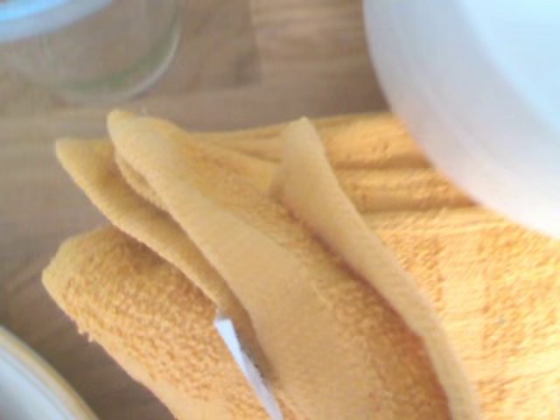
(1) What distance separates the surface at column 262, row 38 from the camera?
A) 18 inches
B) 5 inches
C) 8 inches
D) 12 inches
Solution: C
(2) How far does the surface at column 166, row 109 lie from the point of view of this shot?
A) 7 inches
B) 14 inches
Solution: A
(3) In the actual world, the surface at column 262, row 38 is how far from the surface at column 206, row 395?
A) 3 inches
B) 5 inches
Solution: B
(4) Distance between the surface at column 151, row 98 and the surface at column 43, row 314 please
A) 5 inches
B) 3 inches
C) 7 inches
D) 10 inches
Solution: B
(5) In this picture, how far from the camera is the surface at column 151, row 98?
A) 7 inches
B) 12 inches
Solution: A
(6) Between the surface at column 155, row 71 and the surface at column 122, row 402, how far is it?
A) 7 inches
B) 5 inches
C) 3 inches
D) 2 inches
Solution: B
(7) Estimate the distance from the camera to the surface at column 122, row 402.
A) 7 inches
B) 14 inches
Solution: A
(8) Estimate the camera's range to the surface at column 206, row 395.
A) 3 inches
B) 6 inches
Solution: B
